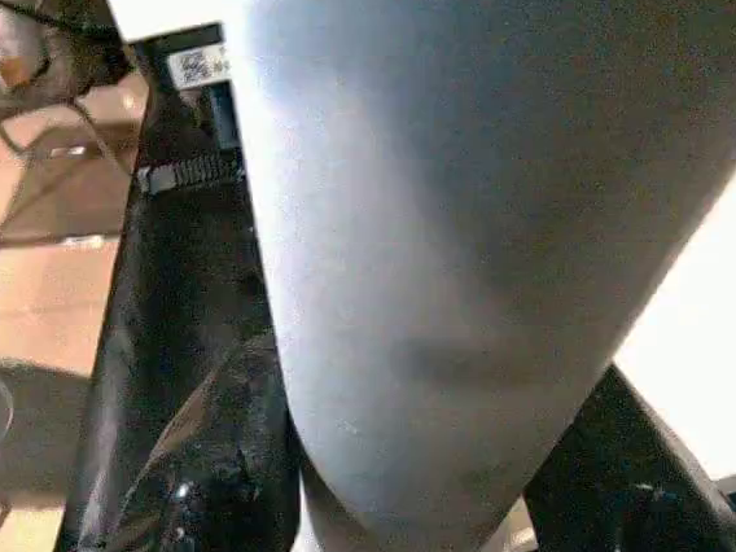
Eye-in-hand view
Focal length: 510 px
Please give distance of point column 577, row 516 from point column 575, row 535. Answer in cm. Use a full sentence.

The 3D distance between point column 577, row 516 and point column 575, row 535 comes to 0.3 cm.

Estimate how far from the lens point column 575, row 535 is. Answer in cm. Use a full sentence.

Seen from the camera, point column 575, row 535 lies at a depth of 7.3 cm.

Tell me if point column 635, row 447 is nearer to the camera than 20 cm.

Yes

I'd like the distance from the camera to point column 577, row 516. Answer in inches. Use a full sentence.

Point column 577, row 516 has a depth from the camera of 2.9 in.

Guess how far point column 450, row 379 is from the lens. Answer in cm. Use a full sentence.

Point column 450, row 379 has a depth from the camera of 6.0 cm.

